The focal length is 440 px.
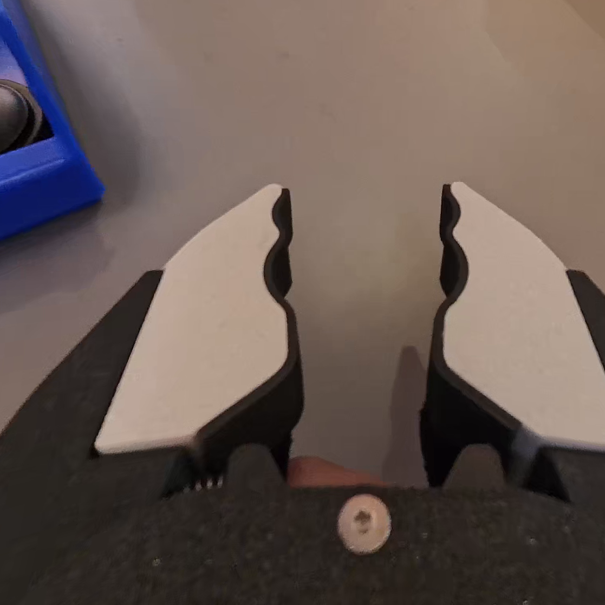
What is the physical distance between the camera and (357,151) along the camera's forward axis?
8.83 inches

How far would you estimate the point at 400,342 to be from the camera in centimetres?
19.0

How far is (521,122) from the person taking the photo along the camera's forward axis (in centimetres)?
22.5

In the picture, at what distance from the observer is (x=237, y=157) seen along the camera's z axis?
226 mm

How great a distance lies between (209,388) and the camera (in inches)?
2.95

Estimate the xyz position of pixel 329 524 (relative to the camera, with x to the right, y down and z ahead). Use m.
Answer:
(0.004, 0.024, 0.055)

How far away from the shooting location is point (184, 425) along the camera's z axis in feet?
0.23

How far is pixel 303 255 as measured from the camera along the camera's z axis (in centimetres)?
20.6

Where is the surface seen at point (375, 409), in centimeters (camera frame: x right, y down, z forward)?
(3.1, 4.0, 18.2)

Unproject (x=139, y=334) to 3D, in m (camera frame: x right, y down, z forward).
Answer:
(-0.028, 0.004, 0.085)

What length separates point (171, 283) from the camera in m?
0.09

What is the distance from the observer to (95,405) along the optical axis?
0.07 metres
